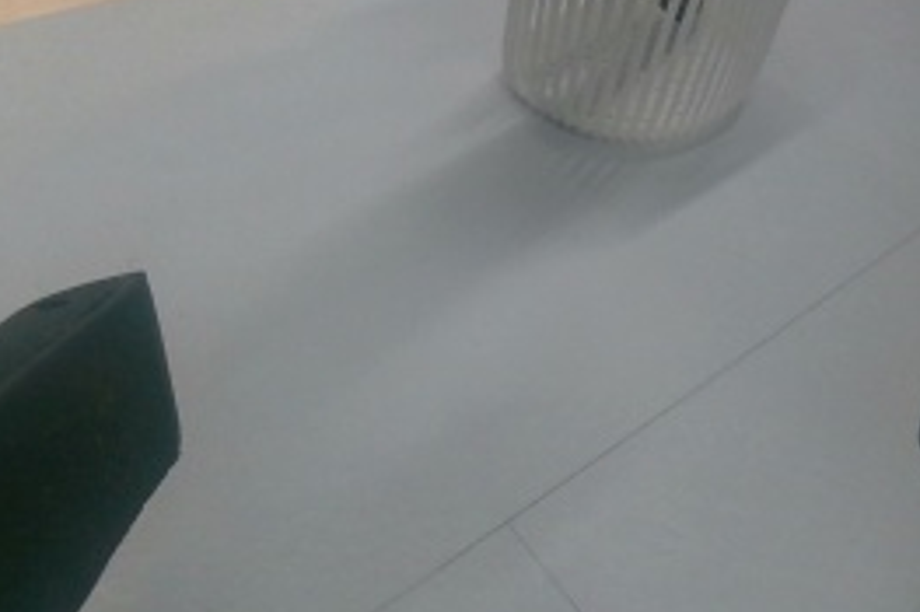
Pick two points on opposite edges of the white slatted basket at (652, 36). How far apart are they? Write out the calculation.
True size ~ 10.8 cm
Edges: (501, 48), (767, 48)
Size in pixels = 767 - 501 = 266 px
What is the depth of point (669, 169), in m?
0.318
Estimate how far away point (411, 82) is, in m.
0.330
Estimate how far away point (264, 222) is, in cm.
27.4
